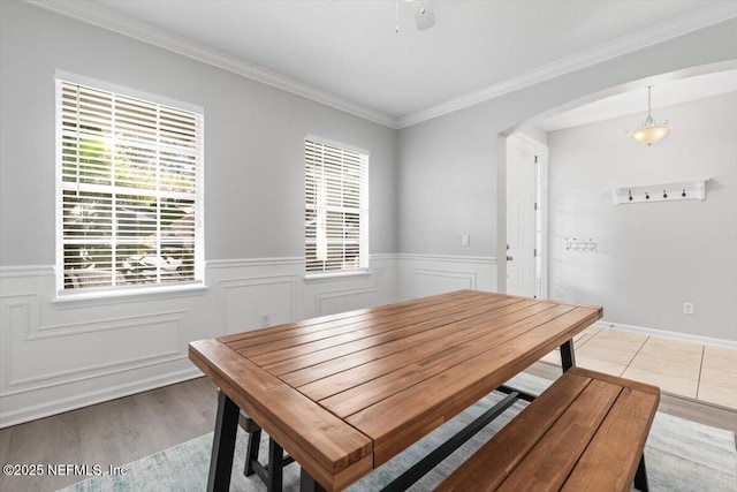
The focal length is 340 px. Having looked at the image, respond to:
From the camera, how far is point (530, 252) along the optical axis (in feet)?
15.7

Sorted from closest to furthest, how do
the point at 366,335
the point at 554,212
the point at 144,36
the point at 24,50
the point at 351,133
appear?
the point at 366,335 < the point at 24,50 < the point at 144,36 < the point at 351,133 < the point at 554,212

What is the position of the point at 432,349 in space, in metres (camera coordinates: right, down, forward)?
(0.24, 0.39, 1.28)

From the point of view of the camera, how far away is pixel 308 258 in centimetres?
371

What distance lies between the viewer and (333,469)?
0.65m

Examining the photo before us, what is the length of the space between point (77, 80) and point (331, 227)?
2.44m

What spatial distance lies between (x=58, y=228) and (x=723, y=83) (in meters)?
6.08

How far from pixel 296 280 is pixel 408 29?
2.45 metres

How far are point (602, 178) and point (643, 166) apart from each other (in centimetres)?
43

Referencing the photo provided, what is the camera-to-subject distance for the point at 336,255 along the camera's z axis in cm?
404

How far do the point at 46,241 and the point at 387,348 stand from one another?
7.91 feet

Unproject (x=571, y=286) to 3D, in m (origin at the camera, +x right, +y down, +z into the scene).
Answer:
(2.91, 0.58, 4.86)

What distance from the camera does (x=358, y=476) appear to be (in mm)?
694

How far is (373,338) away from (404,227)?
3.18 meters

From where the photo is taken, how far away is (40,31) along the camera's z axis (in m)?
2.21

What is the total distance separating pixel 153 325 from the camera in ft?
8.68

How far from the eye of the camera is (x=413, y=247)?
4414mm

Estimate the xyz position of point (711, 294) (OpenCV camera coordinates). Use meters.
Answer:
(3.84, 0.54, 3.80)

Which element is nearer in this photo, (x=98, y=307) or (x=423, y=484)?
(x=423, y=484)

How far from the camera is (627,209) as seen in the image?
436 cm

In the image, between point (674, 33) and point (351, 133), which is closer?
point (674, 33)

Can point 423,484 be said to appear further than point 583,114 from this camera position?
No

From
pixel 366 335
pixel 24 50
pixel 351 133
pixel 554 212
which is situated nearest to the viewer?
pixel 366 335
